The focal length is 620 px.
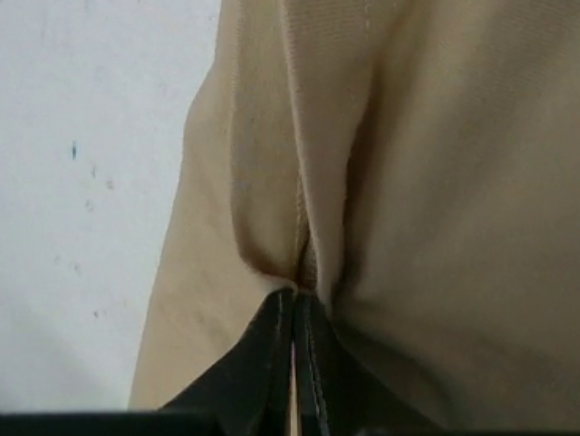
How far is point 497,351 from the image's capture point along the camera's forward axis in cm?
12.4

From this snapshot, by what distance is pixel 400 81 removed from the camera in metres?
0.119

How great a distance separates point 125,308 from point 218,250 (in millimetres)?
69

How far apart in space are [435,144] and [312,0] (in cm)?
3.5

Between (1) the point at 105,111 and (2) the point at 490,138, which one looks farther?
(1) the point at 105,111

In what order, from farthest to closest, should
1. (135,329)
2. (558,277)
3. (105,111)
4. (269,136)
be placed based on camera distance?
1. (135,329)
2. (105,111)
3. (269,136)
4. (558,277)

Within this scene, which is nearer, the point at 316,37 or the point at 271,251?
the point at 316,37

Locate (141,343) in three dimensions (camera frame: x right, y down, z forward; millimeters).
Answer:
(-50, 42, 209)

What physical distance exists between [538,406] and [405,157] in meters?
0.057

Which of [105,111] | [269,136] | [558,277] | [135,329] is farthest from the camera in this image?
[135,329]

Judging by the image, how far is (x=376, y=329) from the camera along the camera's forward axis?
13.8cm

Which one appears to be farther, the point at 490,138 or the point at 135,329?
the point at 135,329

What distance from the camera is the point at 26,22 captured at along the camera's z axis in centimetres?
19.6

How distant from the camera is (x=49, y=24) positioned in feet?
0.621

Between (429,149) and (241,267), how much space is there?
0.063 metres

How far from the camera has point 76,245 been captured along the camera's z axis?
0.731 feet

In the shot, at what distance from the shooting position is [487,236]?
0.382ft

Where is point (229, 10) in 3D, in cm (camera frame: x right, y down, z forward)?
(-1.3, -4.7, 14.1)

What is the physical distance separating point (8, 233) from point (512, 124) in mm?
209

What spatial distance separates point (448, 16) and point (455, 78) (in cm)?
1.1

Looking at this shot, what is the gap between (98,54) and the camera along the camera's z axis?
181 mm

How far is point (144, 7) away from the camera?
0.163 meters

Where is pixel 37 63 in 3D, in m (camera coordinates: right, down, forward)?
(-0.081, -0.049, 0.200)
